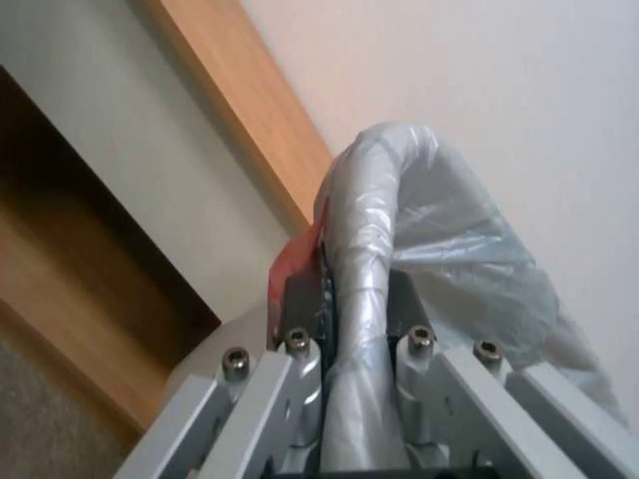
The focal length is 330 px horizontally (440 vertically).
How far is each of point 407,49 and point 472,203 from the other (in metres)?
0.419

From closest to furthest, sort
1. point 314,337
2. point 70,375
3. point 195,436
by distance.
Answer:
point 195,436 → point 314,337 → point 70,375

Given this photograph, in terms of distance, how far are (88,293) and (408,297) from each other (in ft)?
1.894

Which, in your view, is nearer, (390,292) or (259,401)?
(259,401)

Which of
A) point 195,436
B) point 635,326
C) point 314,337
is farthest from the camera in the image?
point 635,326

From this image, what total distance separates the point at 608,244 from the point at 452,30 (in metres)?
0.409

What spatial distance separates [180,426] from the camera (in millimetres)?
74

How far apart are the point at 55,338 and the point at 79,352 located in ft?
0.111

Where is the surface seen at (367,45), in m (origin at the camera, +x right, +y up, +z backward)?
(0.080, 0.242, -0.532)

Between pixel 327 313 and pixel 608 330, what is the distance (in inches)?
31.53

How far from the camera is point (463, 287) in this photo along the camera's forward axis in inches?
7.04

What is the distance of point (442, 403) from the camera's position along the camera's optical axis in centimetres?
8.6

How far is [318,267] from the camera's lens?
0.446 feet

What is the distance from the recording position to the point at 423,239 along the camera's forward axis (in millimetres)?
175

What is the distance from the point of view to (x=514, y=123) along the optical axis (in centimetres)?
52.7

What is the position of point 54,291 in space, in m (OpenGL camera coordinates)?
(-0.399, -0.056, -0.485)

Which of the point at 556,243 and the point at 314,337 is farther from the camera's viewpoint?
the point at 556,243

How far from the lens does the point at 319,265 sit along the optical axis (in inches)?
5.36

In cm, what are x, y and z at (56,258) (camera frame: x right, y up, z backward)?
(-41.4, -2.0, -50.7)

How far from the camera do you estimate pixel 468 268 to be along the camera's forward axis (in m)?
0.176

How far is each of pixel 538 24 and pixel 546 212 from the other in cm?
25.5

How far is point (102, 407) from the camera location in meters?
0.488

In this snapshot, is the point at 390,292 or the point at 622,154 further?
the point at 622,154
